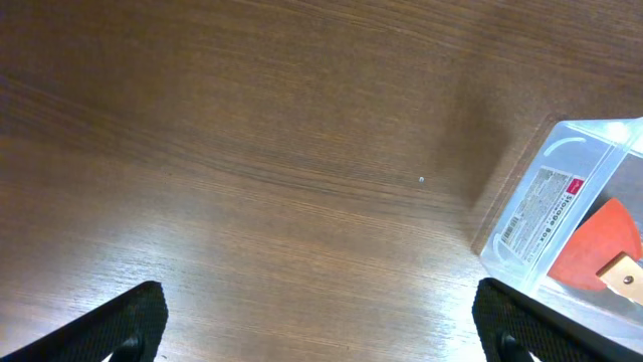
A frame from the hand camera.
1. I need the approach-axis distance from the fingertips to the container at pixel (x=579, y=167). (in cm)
16.4
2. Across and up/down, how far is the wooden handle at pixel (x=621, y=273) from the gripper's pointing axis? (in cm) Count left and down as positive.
[-30.0, 15.2]
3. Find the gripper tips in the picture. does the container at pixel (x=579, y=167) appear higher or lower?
higher
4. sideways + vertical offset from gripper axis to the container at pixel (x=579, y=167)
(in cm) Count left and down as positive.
[-20.3, 3.0]
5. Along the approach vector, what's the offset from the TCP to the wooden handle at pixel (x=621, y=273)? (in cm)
18.1
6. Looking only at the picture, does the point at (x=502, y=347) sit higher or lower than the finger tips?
lower
